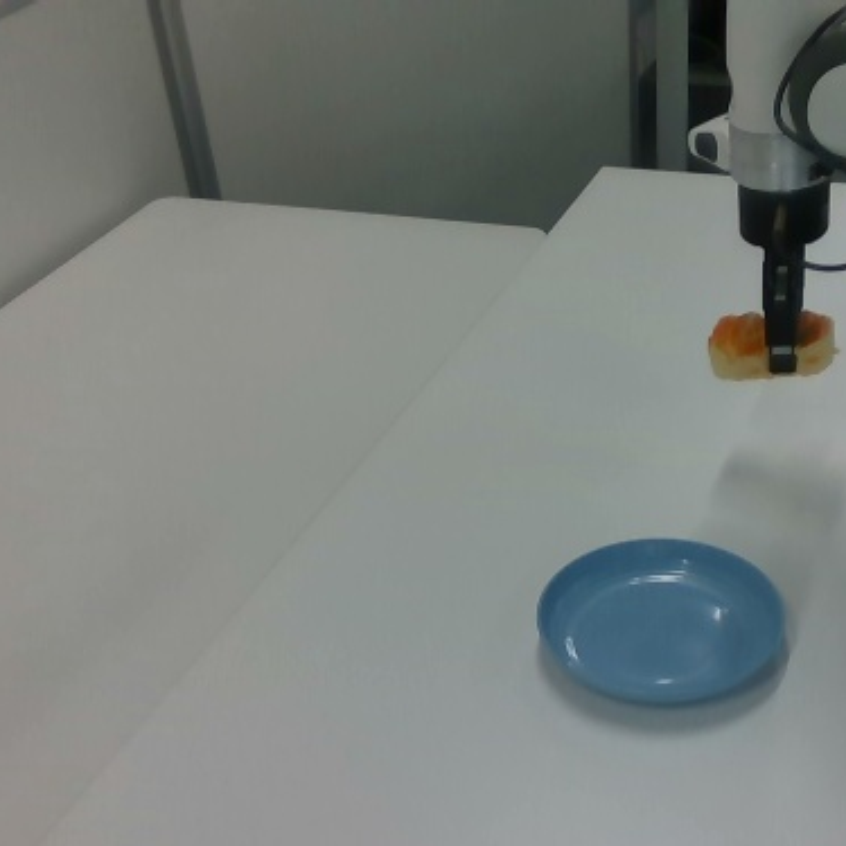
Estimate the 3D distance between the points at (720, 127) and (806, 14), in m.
0.13
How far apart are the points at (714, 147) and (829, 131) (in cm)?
19.4
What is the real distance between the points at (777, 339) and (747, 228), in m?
0.10
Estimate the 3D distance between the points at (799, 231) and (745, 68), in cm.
14.4
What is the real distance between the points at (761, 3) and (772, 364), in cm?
31.9
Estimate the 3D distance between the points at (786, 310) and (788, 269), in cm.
3.5
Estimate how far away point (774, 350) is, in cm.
120.3
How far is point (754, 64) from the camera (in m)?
1.04
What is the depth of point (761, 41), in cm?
102.9
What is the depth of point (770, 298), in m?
1.14
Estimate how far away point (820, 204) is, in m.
1.12
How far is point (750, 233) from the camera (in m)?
1.14
